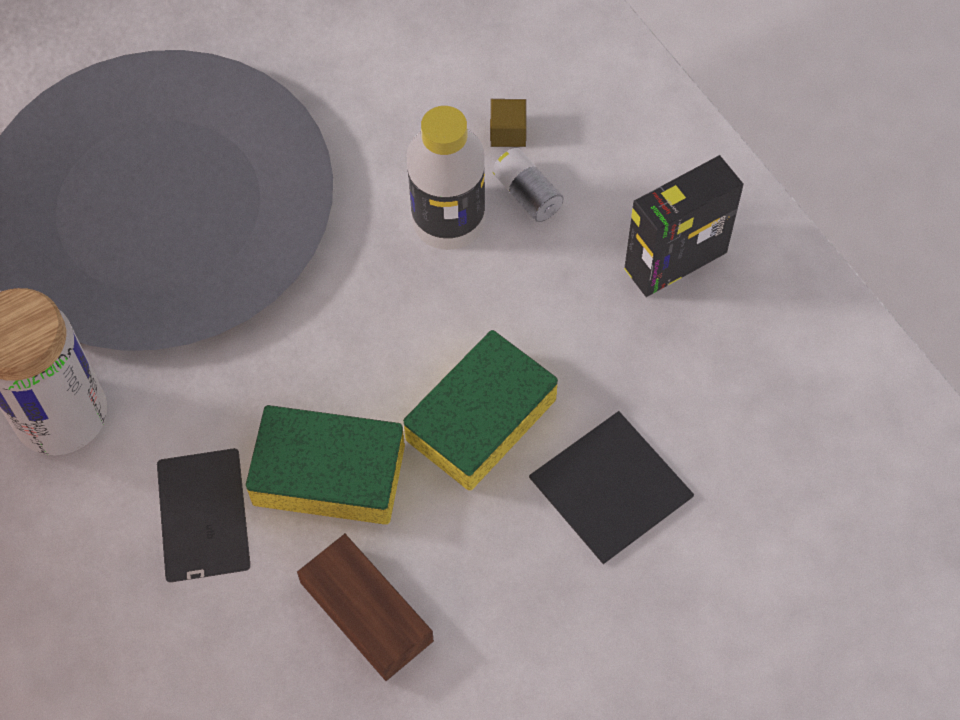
Query: Along the viewing direction, how far away is the box at x=682, y=225? Reply in plain English.
Result: The depth is 104.3 centimetres.
Query: Camera distance of the tile at x=611, y=486? Reply in plain English.
Result: That's 103.6 centimetres.
Query: How distant is the bottle at x=446, y=180 from the box at x=682, y=225? Reply in plain English.
Result: About 15.7 centimetres.
Query: Please estimate how far the block at x=508, y=122 lies from the tile at x=611, y=486. Reply in plain English.
Result: I get 28.0 centimetres.
Query: Distance of the block at x=508, y=122 from camera < 60 centimetres?
Result: No
Query: Camera-to-spot at pixel x=927, y=593 range? Reply in plain English.
Result: Its depth is about 100.5 centimetres.
